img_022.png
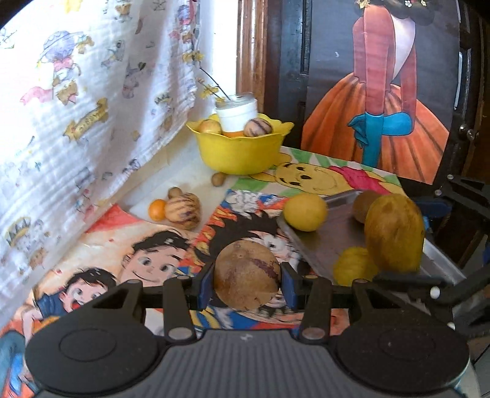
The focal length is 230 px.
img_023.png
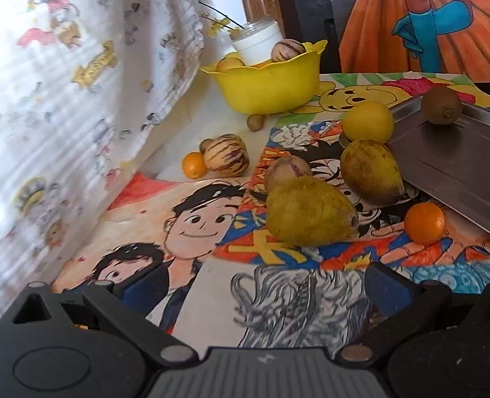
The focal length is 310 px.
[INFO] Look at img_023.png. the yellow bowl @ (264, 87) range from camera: 17.4 in.
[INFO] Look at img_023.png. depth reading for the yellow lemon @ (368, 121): 12.6 in.
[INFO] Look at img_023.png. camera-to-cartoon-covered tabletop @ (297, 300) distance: 7.8 in.
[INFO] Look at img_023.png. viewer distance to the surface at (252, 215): 11.6 in.
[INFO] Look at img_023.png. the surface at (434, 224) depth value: 7.9 in.
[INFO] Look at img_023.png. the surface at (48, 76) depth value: 8.0 in.
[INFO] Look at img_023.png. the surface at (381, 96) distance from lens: 18.9 in.
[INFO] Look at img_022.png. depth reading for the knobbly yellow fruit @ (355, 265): 8.2 in.
